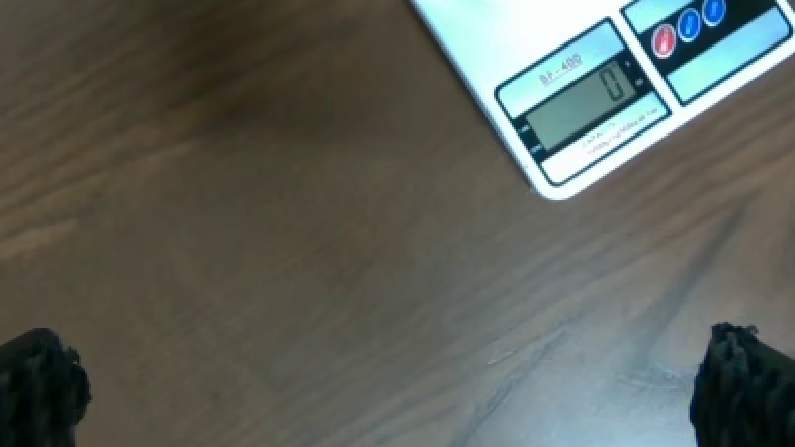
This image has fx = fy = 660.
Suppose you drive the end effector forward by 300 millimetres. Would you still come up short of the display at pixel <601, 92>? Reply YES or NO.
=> NO
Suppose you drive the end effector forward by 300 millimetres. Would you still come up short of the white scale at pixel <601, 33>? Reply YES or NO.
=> NO
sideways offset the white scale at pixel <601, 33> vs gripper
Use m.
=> Just about 0.099 metres to the right.
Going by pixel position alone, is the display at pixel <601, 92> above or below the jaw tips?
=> The display at pixel <601, 92> appears above the jaw tips in the picture.
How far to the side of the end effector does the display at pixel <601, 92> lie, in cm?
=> 9.8 centimetres to the right, approximately.
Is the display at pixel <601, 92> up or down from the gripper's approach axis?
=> The gripper should go down.
